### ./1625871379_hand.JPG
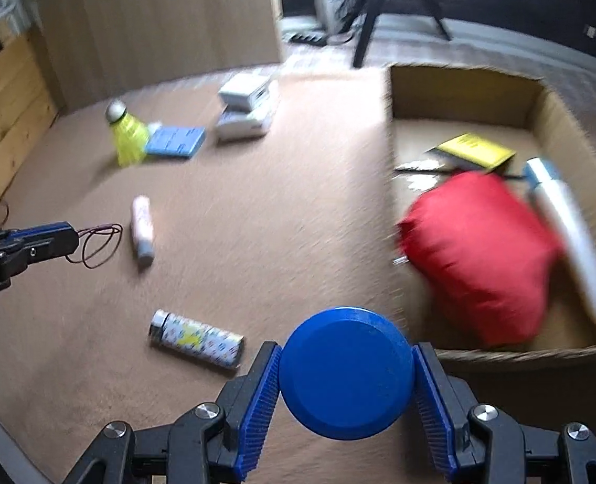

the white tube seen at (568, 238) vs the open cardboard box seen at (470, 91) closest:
the white tube
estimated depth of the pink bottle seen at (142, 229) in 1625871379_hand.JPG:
277 mm
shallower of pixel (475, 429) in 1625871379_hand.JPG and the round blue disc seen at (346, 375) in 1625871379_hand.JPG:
pixel (475, 429) in 1625871379_hand.JPG
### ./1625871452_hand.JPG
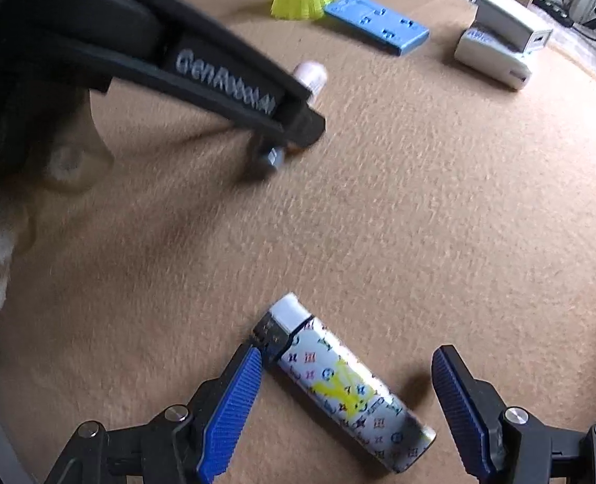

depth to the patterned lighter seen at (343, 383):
106 mm
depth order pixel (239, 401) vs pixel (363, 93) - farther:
pixel (363, 93)
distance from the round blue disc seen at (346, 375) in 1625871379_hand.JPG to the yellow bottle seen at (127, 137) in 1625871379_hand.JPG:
385 mm
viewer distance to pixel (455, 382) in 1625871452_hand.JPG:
79 mm
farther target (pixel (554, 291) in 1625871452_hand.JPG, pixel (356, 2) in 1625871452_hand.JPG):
pixel (356, 2) in 1625871452_hand.JPG
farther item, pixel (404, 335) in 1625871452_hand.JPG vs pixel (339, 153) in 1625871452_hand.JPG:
pixel (339, 153) in 1625871452_hand.JPG
